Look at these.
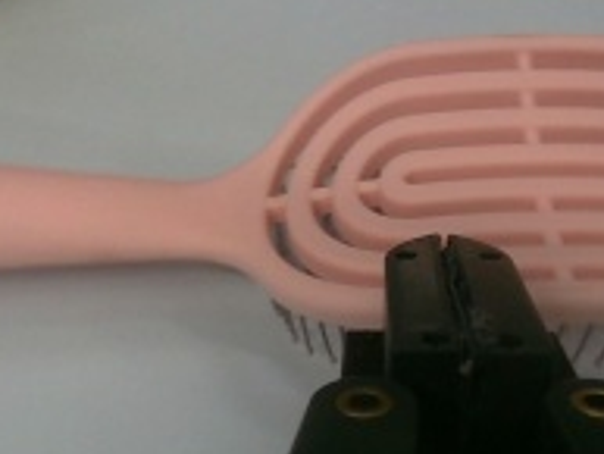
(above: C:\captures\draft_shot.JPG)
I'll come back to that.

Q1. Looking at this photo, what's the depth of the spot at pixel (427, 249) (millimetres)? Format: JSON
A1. {"value_mm": 104}

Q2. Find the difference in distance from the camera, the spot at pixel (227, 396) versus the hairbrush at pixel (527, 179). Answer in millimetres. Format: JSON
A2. {"value_mm": 21}

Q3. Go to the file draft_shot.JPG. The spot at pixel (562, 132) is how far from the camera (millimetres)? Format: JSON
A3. {"value_mm": 136}

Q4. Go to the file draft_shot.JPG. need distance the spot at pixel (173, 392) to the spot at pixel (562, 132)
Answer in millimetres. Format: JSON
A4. {"value_mm": 99}

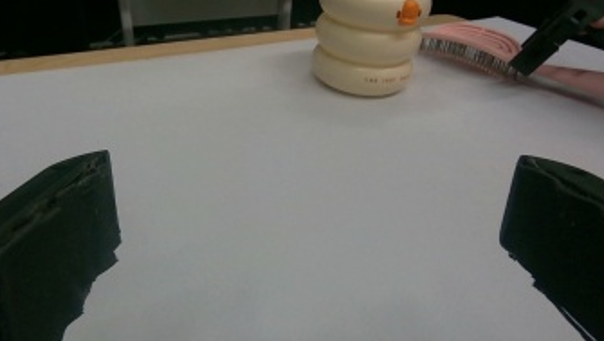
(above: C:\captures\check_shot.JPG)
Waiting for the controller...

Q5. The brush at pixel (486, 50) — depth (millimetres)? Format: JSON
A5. {"value_mm": 451}

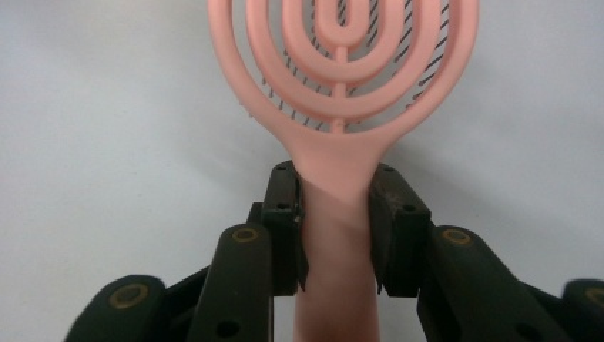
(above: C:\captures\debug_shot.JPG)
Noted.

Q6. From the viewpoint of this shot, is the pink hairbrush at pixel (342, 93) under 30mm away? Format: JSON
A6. {"value": false}

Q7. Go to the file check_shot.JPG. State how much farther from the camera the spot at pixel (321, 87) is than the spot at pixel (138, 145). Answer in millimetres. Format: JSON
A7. {"value_mm": 112}

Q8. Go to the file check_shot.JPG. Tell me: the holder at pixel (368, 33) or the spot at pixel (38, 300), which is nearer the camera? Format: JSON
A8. {"value": "spot at pixel (38, 300)"}

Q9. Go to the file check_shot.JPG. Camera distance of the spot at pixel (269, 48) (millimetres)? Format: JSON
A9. {"value_mm": 475}

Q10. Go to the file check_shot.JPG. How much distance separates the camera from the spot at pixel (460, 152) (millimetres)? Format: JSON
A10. {"value_mm": 322}

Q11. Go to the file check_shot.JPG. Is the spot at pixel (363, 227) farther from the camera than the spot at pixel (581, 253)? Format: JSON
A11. {"value": true}

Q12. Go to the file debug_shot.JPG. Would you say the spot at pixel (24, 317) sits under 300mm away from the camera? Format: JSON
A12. {"value": true}

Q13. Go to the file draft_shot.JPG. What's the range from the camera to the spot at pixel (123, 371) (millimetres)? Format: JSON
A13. {"value_mm": 153}

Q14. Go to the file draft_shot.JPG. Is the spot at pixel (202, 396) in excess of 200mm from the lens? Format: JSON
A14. {"value": false}

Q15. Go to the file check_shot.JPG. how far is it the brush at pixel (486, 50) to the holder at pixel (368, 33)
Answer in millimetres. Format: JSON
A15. {"value_mm": 182}

